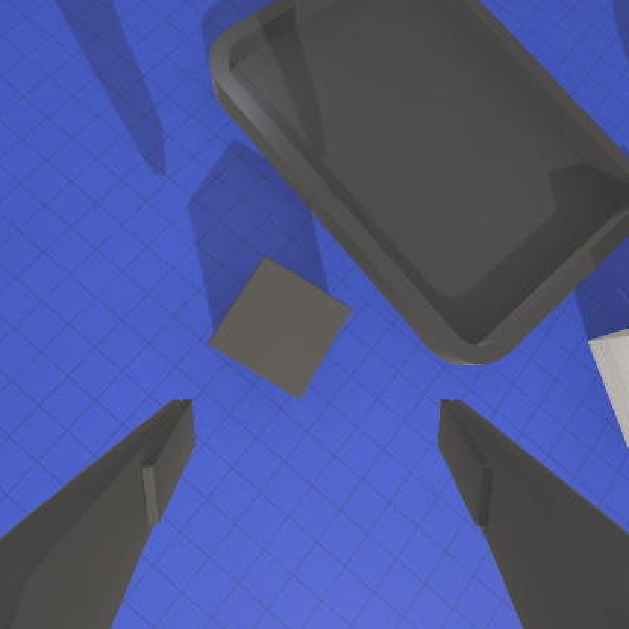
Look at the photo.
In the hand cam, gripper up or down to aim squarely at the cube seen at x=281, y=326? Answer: up
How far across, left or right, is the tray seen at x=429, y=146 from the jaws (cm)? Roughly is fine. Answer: right 6 cm
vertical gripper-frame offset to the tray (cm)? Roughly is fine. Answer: up 8 cm
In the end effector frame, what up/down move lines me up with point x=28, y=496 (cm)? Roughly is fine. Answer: down 5 cm
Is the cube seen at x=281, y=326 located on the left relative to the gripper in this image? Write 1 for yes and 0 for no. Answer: 1
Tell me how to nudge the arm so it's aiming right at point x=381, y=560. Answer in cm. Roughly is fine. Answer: right 3 cm / down 8 cm
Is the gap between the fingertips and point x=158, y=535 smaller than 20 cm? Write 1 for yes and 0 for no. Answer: 1
